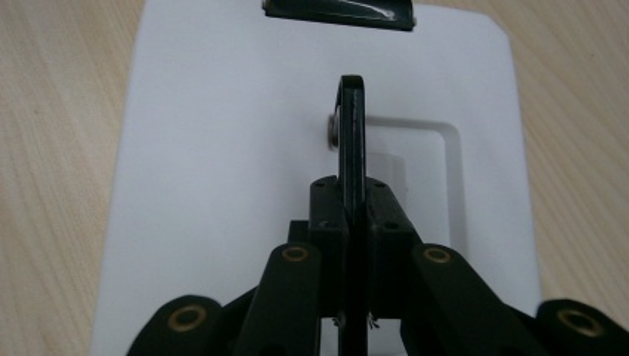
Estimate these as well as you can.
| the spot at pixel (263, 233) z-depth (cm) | 12 |
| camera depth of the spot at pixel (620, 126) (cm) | 19 |
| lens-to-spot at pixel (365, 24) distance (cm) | 14 |
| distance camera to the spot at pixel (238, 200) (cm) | 12 |
